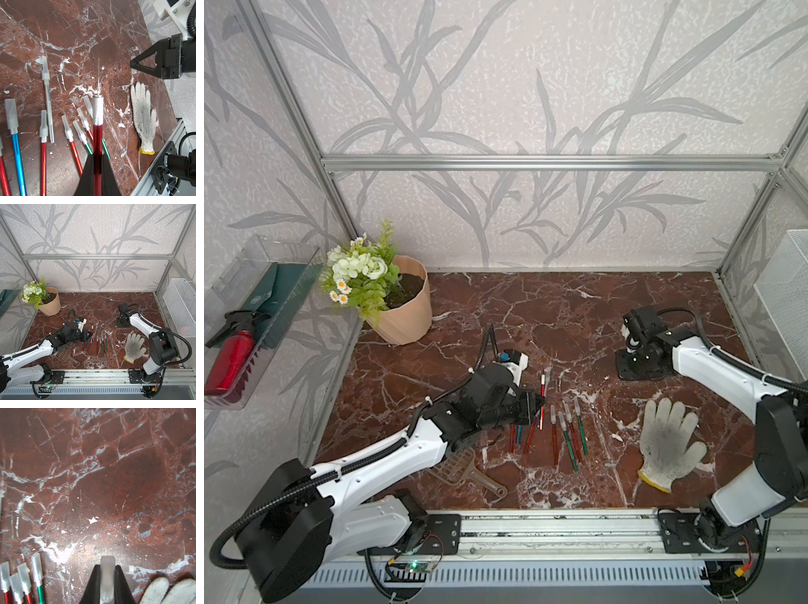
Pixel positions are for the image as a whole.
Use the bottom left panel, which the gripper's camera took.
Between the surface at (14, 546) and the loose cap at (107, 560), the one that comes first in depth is the loose cap at (107, 560).
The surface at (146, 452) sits 13.9 cm from the camera.
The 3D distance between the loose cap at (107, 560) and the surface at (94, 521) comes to 8.0 cm.
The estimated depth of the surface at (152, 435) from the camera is 13.5 cm.
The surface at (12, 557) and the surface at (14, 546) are 2.1 cm apart.
